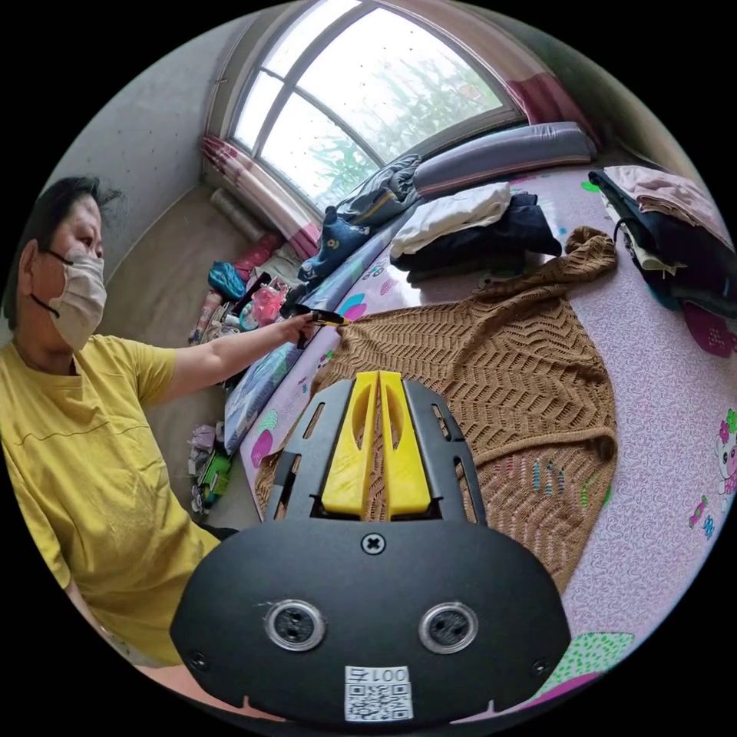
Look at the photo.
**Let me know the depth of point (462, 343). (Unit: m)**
0.356 m

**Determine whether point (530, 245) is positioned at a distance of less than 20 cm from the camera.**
no

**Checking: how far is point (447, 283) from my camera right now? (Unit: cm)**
52.4 cm

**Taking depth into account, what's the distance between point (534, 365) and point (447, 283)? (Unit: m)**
0.354 m

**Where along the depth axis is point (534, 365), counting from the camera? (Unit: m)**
0.256 m

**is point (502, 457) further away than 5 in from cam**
yes

